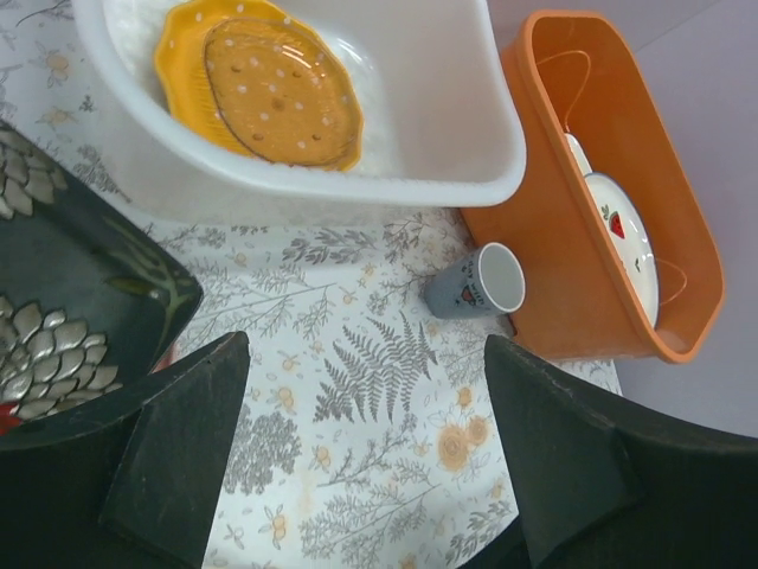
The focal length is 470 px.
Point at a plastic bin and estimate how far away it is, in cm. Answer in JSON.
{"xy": [583, 311], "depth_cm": 46.7}
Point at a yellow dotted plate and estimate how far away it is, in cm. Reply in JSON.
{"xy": [249, 76], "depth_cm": 41.9}
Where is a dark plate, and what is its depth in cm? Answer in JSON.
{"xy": [96, 301], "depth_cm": 29.8}
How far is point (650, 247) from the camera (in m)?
0.60
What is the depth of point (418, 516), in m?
0.43
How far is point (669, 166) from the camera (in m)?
0.59
